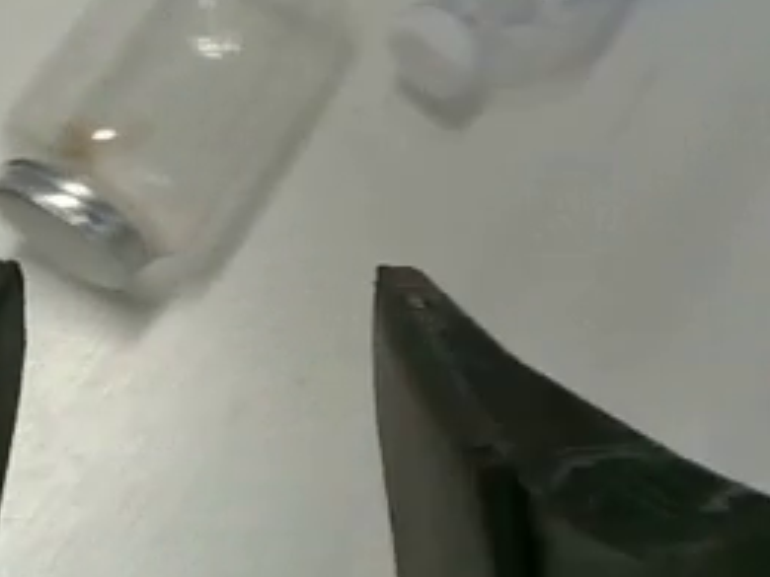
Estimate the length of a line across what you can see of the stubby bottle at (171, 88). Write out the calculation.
Actual span ≈ 9.4 cm
Edge pixels: (74, 23), (286, 165)
Apparent span = sqrt((286 - 74)^2 + (165 - 23)^2) = 255 px
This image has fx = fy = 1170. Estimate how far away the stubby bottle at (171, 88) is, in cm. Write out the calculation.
Depth = focal length * actual span / apparent span = 1170 * 9.4 / 255 = 43.1 cm
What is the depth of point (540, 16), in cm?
44.5
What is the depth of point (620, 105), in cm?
43.2
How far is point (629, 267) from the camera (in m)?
0.407
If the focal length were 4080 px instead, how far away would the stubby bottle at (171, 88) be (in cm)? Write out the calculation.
Depth = focal length * actual span / apparent span = 4080 * 9.4 / 255 = 150.4 cm
